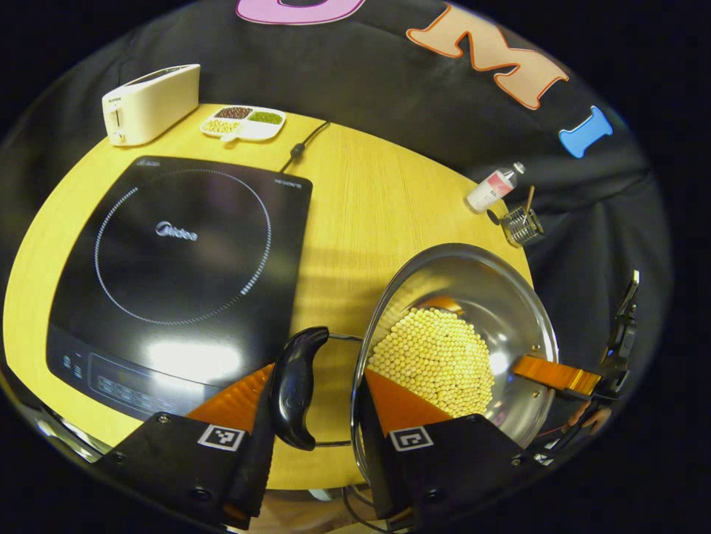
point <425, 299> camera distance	21 cm
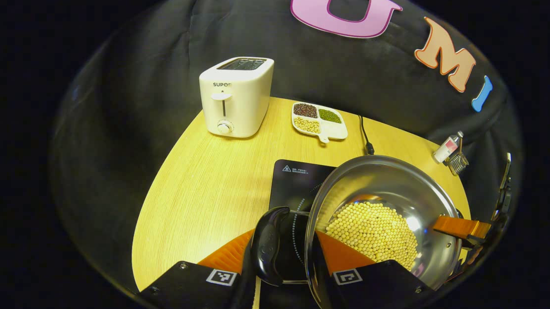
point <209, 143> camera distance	32 cm
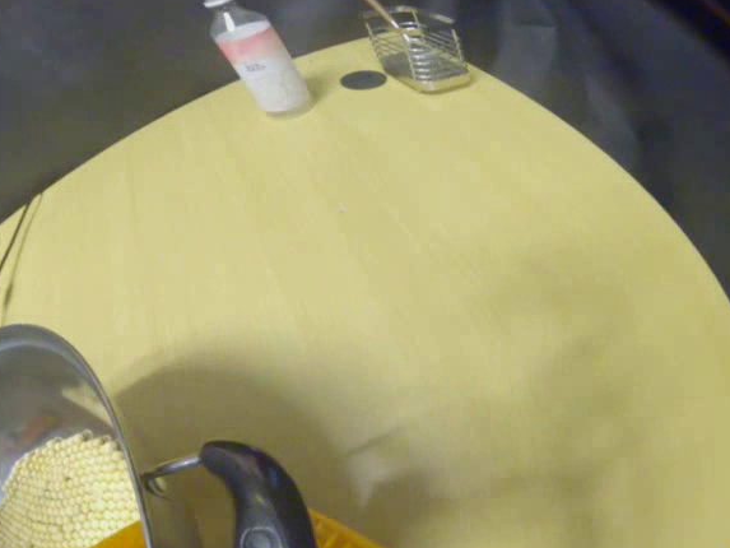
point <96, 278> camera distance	36 cm
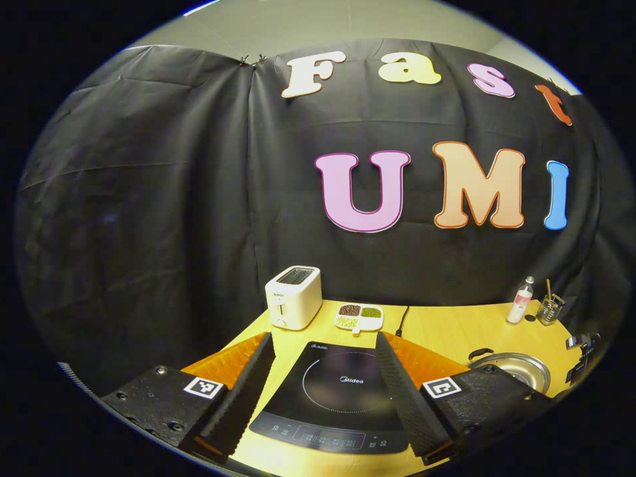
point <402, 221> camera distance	61 cm
